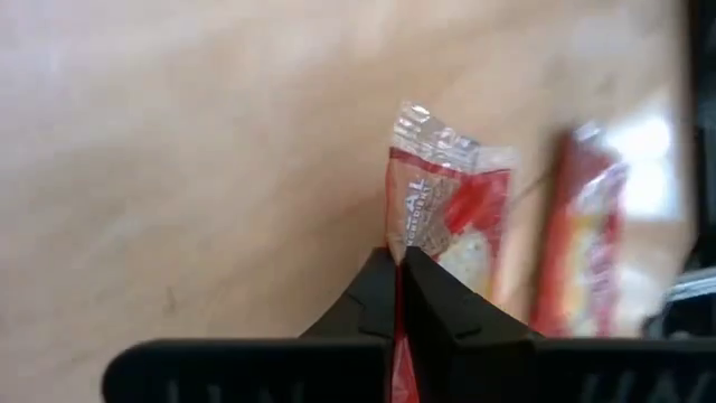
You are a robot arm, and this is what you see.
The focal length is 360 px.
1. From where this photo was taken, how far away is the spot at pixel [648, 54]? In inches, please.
12.7 inches
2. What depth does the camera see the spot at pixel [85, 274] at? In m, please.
0.086 meters
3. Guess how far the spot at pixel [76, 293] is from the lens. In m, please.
0.085 meters
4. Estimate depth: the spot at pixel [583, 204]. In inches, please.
9.0 inches
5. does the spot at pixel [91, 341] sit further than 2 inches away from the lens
Yes
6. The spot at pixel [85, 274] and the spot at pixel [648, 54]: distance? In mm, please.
430 millimeters
